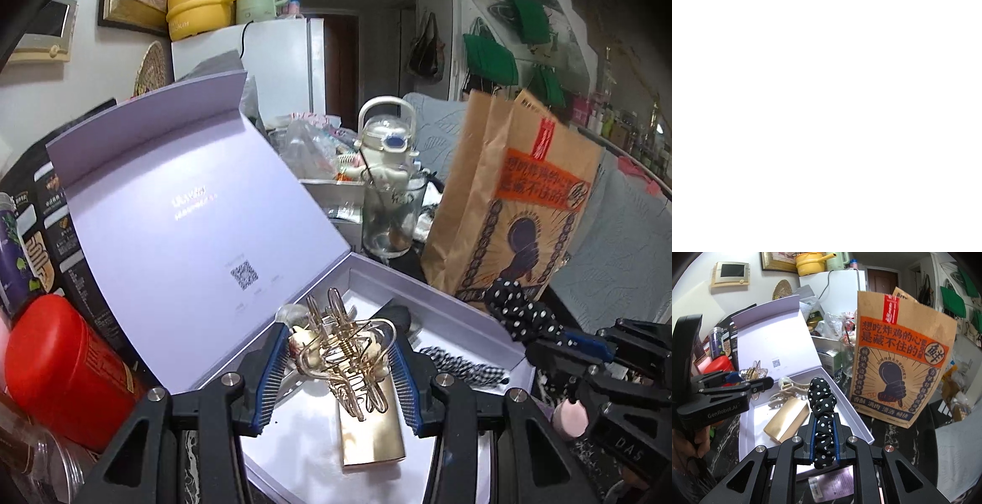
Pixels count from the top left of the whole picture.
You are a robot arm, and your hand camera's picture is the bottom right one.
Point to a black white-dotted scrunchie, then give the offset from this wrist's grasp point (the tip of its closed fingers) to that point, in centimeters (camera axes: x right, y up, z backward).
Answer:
(822, 407), offset (-0.3, 1.5, 2.0)

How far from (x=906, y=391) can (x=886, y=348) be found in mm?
80

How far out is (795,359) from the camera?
298mm

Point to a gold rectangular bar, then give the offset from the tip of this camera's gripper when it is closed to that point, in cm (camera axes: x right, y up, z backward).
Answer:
[786, 425], offset (-7.2, -3.9, -7.6)

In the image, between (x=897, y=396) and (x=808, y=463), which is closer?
(x=808, y=463)

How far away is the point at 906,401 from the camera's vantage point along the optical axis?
0.173 metres

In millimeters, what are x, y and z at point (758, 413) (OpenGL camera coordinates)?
(-177, -77, -277)

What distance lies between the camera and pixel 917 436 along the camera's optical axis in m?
0.185

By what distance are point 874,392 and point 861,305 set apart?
14.7 cm

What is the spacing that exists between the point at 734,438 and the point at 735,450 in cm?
3.7

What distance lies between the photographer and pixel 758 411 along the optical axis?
0.921 ft

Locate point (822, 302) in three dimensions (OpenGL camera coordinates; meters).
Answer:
(-0.012, 0.631, -0.759)

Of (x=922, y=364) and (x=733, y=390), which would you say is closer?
(x=733, y=390)

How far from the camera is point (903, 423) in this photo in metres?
0.201

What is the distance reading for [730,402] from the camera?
0.083 metres

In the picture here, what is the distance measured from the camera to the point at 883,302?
109 mm

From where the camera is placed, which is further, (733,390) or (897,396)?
(897,396)

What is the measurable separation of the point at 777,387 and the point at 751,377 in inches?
5.49

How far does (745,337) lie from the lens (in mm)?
285
